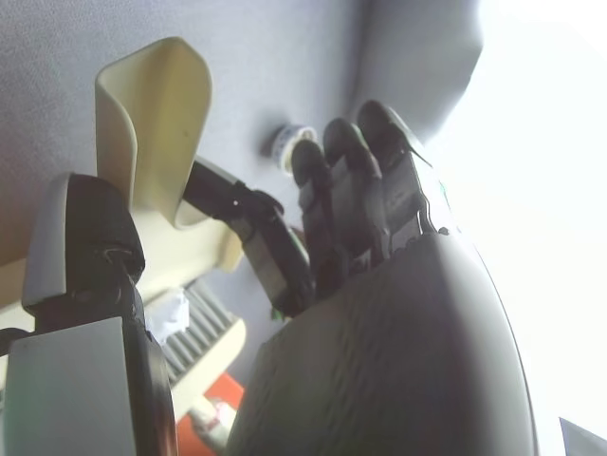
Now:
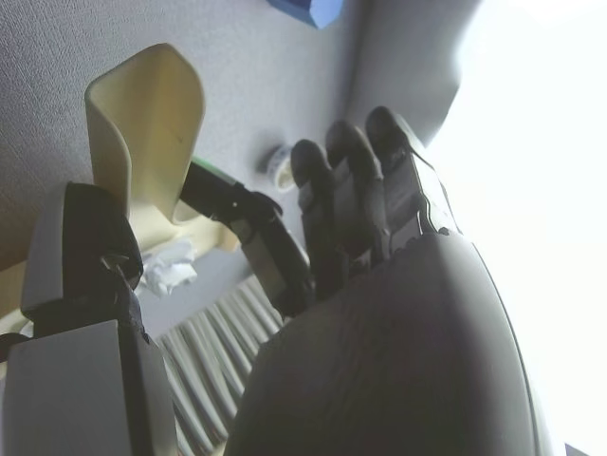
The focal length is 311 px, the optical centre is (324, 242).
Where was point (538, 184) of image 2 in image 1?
[570, 157]
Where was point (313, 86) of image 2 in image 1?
[319, 59]
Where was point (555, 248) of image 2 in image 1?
[589, 227]
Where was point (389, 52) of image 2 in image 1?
[401, 17]
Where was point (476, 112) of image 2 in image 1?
[500, 80]
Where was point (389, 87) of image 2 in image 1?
[402, 57]
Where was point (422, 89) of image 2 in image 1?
[440, 55]
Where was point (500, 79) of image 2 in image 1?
[526, 40]
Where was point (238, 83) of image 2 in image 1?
[234, 53]
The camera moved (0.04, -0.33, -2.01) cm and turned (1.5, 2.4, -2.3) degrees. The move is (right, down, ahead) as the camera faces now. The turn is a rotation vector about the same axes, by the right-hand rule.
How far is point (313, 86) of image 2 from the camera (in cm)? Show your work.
Same point in image 1: (319, 59)
Lens distortion: small
With the camera's turn undone = (319, 59) rotated by (-1.5, -2.4, 2.3) degrees = (313, 69)
Parallax in y = 69 - 86 = -17 px
Pixels from centre = 69 - 242 = -173 px
Depth = (focal length * move down - pixels from centre * move ahead) / parallax = (311 * (-0.33) - (-173) * (-2.01)) / (-17) = (-102.63 - 347.73) / (-17) = -450.36 / (-17) = 26.5 cm
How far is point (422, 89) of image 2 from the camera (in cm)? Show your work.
Same point in image 1: (440, 55)
Lens distortion: small
With the camera's turn undone = (440, 55) rotated by (-1.5, -2.4, 2.3) degrees = (431, 73)
Parallax in y = 73 - 89 = -16 px
Pixels from centre = 73 - 242 = -169 px
Depth = (focal length * move down - pixels from centre * move ahead) / parallax = (311 * (-0.33) - (-169) * (-2.01)) / (-16) = (-102.63 - 339.69) / (-16) = -442.32 / (-16) = 27.6 cm
